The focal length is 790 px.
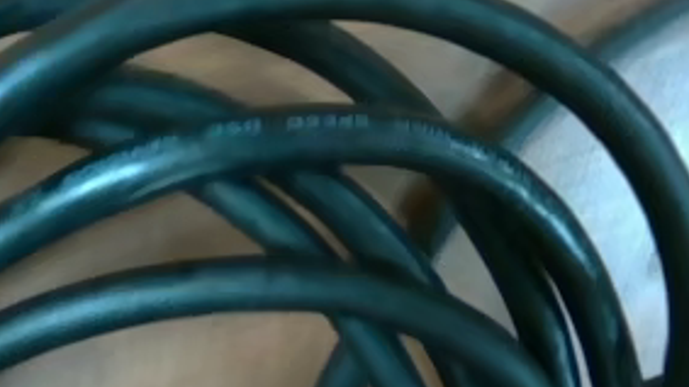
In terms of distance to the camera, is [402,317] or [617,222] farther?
[617,222]

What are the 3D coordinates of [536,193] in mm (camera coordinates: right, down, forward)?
(20, 0, 86)

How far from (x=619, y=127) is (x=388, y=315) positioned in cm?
3.2

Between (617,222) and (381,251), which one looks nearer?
(381,251)

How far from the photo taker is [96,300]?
0.08 meters

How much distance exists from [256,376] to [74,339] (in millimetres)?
27

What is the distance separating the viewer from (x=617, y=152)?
0.09 metres

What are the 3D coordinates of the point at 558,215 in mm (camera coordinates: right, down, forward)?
(23, 3, 87)

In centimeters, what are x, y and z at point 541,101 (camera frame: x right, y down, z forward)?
(2.6, -1.2, 11.0)

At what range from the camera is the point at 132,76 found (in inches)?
3.10

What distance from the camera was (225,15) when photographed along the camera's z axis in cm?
7.3

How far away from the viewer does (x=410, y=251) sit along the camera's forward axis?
8.9 centimetres

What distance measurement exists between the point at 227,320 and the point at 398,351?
0.02 m

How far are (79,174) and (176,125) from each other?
0.42 inches

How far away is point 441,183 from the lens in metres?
0.09

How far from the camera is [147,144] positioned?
0.248ft

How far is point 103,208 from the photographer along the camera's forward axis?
0.08 metres

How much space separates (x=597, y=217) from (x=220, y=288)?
6.0 cm

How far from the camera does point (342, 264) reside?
0.273 feet

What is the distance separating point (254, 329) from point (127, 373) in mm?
17
